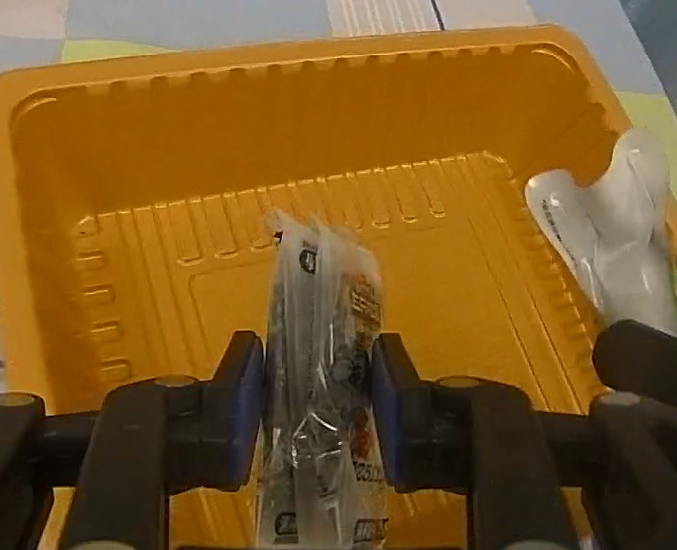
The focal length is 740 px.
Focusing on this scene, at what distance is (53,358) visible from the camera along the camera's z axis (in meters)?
0.218

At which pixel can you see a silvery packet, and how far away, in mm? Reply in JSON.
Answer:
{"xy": [613, 236], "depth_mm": 192}

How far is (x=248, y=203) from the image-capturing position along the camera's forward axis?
324 millimetres

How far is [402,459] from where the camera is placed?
105mm

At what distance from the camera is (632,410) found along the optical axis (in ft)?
0.316

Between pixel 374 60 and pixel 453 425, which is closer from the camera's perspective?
pixel 453 425

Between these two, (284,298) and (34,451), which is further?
(284,298)

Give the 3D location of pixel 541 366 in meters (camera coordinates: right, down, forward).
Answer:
(0.091, 0.043, 0.325)

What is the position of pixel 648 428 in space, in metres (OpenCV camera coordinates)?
(0.041, 0.021, 0.091)

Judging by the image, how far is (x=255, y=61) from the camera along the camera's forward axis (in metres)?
0.278

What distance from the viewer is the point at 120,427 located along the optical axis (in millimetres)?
90

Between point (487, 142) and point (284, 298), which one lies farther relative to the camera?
point (487, 142)

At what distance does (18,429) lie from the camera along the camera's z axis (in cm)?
8.9

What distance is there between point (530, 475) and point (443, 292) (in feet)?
0.822

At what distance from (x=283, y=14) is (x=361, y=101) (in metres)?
0.124

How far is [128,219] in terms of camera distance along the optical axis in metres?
0.306

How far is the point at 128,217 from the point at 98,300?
1.61 inches

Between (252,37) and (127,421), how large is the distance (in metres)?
0.330

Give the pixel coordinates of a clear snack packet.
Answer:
(325, 324)

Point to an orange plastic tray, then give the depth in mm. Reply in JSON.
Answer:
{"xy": [162, 176], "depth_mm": 301}
